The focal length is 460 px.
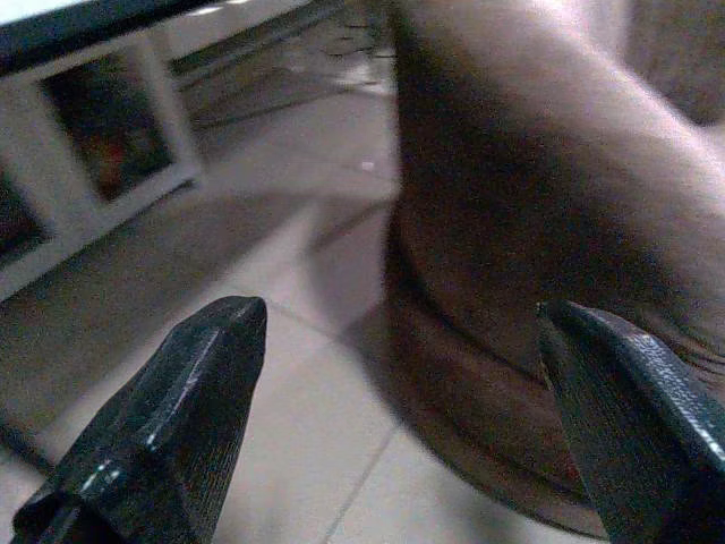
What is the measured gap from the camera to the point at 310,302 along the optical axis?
3.291 feet

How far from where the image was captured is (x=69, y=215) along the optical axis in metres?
1.041

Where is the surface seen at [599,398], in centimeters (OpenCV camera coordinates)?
(4.0, 2.1, 7.9)

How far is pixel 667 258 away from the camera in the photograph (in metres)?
0.301

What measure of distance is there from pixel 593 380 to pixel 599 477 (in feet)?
0.055

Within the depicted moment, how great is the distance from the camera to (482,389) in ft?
1.730

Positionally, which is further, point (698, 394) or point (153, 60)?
point (153, 60)

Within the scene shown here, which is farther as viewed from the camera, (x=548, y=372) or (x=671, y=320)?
(x=671, y=320)

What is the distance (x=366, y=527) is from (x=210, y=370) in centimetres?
74.2

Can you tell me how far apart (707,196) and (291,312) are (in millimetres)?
802

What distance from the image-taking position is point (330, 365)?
0.900 metres

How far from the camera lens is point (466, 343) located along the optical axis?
1.726ft

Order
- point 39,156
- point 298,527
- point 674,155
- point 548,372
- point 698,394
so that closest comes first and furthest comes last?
point 698,394 < point 548,372 < point 674,155 < point 298,527 < point 39,156

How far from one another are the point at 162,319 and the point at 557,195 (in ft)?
2.842

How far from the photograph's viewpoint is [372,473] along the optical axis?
0.767m

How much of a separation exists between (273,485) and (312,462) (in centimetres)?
7.0

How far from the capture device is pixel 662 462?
0.063 meters

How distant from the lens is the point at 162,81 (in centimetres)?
106.2

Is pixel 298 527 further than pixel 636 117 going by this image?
Yes

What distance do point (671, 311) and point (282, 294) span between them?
31.74 inches

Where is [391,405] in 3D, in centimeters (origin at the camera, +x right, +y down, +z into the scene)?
(4.7, 23.8, 84.7)

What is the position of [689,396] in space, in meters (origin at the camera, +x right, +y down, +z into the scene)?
(0.046, 0.017, 0.065)

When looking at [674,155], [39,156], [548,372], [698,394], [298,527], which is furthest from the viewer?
[39,156]
